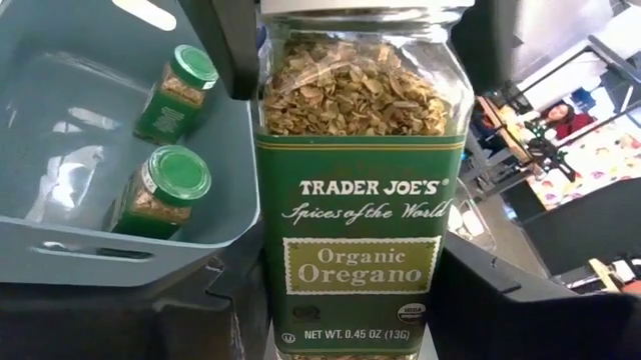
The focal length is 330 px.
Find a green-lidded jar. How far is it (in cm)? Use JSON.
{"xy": [190, 74], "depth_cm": 30.4}
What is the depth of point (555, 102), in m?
3.50
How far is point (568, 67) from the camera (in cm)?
344.3
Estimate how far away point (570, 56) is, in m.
3.44
